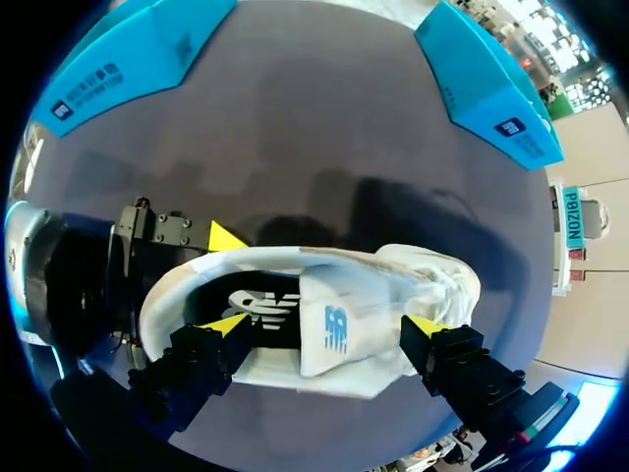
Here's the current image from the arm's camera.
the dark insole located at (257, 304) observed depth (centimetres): 13.9
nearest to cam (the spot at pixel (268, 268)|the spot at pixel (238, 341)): spot at pixel (238, 341)
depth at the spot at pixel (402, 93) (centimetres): 23.3
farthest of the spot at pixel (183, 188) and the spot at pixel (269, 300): spot at pixel (183, 188)
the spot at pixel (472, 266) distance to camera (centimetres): 25.1
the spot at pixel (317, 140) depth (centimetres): 20.0
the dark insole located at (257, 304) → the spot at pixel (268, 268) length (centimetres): 4.6
